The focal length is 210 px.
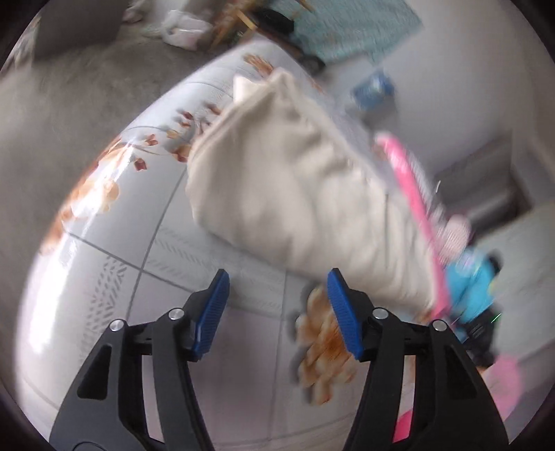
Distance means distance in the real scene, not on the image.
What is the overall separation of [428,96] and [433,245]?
6.245ft

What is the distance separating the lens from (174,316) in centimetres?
6.8

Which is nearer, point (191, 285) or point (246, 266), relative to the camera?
point (191, 285)

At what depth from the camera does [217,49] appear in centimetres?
117.4

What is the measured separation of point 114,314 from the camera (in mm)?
72

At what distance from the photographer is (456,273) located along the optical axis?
24.74 inches

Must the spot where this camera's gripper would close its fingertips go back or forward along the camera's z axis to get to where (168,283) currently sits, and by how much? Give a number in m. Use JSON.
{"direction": "back", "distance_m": 0.034}

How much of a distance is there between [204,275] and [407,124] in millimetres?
2465

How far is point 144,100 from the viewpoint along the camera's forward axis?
0.67 meters

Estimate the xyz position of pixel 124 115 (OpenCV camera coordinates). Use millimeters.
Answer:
(-596, -408, 585)

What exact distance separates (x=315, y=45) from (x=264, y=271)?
199.6 cm

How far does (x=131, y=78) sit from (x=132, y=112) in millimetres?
264

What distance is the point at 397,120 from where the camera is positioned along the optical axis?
181.1cm

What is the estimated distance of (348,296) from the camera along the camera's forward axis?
9.0 cm

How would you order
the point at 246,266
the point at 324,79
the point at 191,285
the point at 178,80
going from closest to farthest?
1. the point at 191,285
2. the point at 246,266
3. the point at 178,80
4. the point at 324,79

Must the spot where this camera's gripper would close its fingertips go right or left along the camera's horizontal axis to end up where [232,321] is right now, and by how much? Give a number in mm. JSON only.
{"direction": "left", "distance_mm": 26}

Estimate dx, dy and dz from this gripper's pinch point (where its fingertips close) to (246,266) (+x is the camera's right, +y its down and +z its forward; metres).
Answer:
(-0.020, -0.006, 0.000)

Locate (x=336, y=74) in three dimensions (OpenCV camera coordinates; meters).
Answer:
(0.523, -1.342, 1.558)

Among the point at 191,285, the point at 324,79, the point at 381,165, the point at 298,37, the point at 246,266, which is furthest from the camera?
the point at 324,79

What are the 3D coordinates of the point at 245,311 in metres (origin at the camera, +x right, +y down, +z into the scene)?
(-0.020, 0.053, 0.116)

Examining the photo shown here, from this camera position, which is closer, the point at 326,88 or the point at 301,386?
the point at 301,386

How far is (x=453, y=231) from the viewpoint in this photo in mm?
788

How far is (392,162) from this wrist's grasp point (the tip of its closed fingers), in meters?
0.86

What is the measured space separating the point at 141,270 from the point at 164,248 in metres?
0.02

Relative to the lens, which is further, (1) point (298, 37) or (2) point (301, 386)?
(1) point (298, 37)

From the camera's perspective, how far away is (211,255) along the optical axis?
11.9cm

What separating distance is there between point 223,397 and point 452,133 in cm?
287.1
